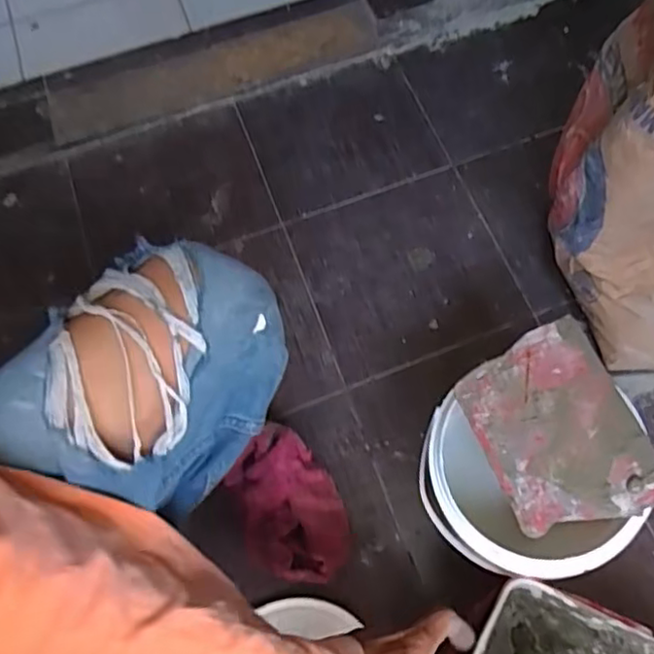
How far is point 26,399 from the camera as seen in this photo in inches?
17.43

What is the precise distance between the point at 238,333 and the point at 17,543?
0.611ft

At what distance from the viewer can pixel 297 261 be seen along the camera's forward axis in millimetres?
845

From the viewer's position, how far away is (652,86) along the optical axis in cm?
43.4

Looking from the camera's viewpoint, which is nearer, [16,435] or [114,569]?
[114,569]

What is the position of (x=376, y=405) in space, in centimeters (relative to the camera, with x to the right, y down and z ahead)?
(6.7, 9.7, 79.0)

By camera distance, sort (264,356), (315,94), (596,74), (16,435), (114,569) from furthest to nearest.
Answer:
(315,94) → (596,74) → (264,356) → (16,435) → (114,569)

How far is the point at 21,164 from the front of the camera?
963 mm

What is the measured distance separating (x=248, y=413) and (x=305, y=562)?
228mm

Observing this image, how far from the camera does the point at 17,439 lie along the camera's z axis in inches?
17.12

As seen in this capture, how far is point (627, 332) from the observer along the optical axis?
0.664 metres

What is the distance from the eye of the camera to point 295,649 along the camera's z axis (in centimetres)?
41.5

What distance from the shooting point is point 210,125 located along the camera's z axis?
37.82 inches

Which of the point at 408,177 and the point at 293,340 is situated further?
the point at 408,177

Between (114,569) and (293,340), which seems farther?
(293,340)

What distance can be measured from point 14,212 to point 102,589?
71.8cm

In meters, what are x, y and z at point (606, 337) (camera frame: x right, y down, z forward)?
(0.324, 0.012, 0.692)

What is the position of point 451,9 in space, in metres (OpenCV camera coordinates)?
(0.201, -0.502, 0.977)

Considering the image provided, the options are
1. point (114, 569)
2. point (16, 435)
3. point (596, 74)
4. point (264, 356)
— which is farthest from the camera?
point (596, 74)

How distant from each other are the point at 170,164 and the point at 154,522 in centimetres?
62.5

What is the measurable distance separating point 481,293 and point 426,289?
0.233ft

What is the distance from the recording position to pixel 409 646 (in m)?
0.451

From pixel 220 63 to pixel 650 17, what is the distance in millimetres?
706
